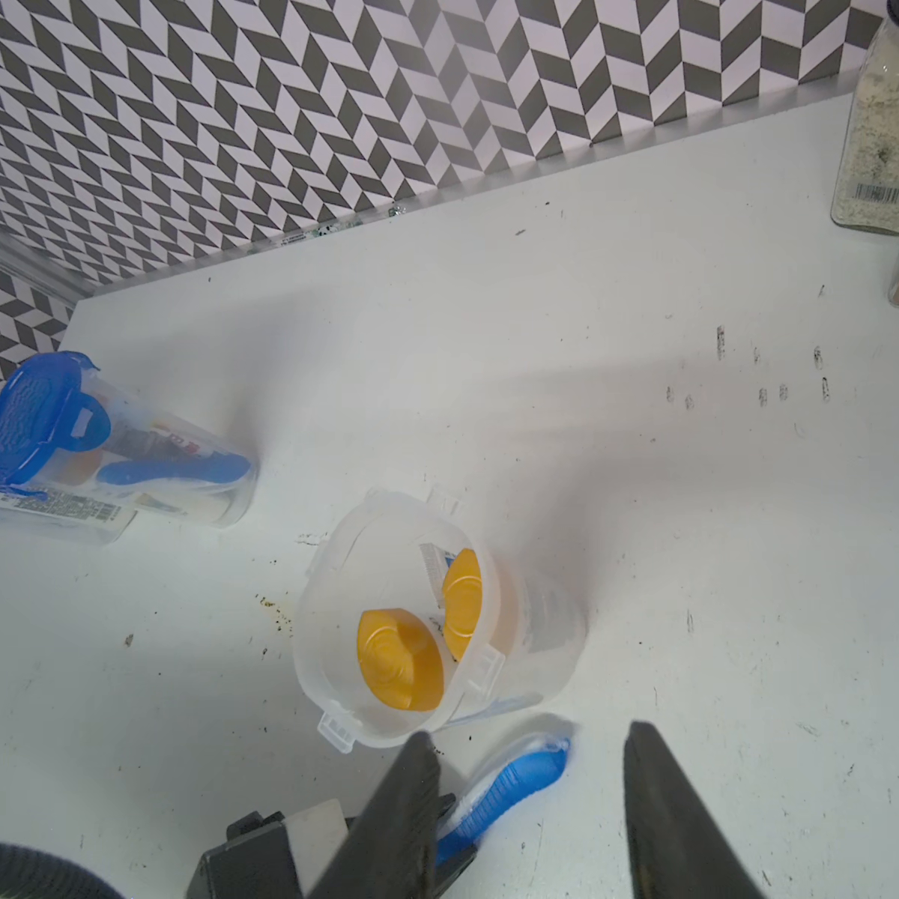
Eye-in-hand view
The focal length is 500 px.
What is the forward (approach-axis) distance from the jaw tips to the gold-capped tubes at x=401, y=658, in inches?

2.6 in

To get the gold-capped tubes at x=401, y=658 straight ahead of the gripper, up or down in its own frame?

down

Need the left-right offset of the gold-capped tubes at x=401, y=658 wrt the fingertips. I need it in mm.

left: 36 mm

